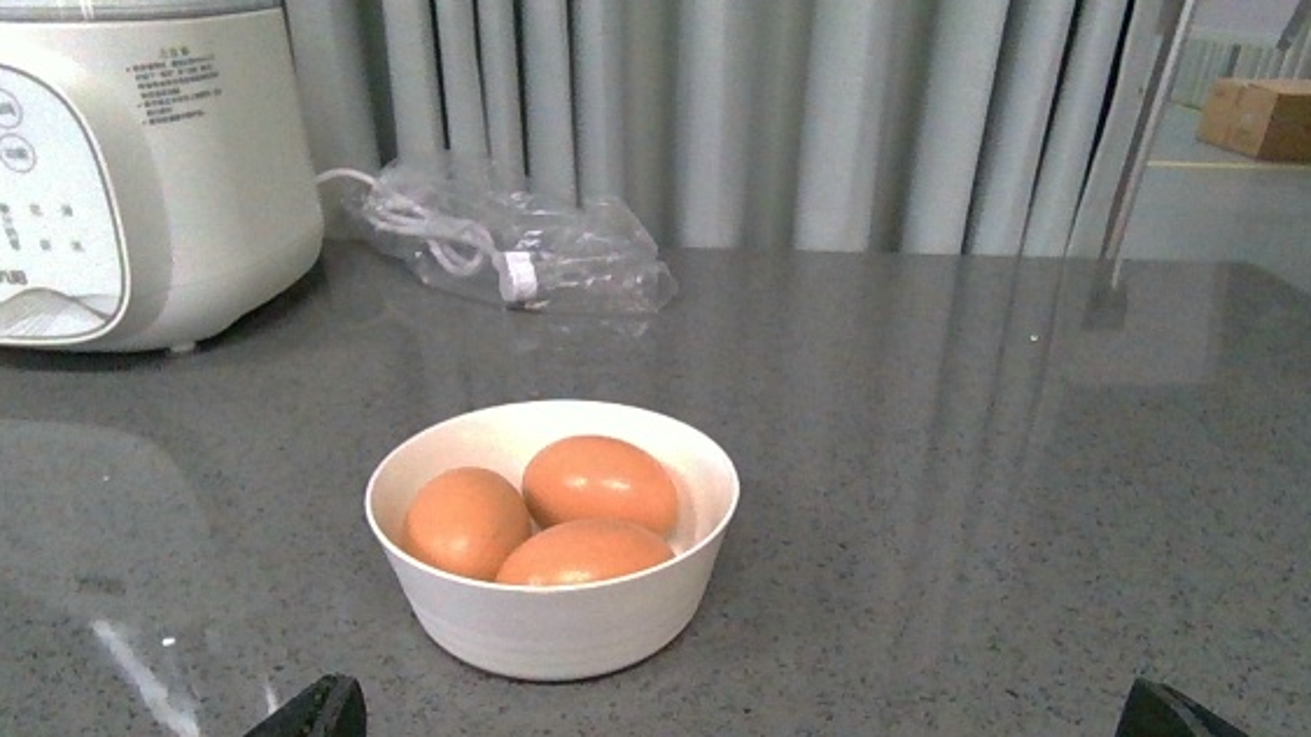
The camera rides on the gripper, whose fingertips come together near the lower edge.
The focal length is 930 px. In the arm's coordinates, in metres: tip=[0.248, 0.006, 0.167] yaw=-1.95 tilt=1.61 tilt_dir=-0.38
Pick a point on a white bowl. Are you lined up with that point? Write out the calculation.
White bowl: pixel (568, 633)
Spot straight below the gripper: below the image
Offset right in the image ≈ -0.034 m
Offset up in the image ≈ 0.134 m
Image right, in the arm's axes = (cos(yaw), sin(yaw)) = (cos(-1.95), sin(-1.95)) = (-0.370, -0.929)
Image up, in the arm's axes = (-sin(yaw), cos(yaw)) = (0.929, -0.370)
Move = offset right · image right + offset up · image up = -0.034 · (-0.370, -0.929) + 0.134 · (0.929, -0.370) = (0.137, -0.018) m
New position = tip + move = (0.248, 0.006) + (0.137, -0.018) = (0.385, -0.012) m
Length of the move = √(0.137² + (-0.018)²) = 0.138 m
Lined up (within 0.02 m)? 0.138 ≥ 0.02, so no
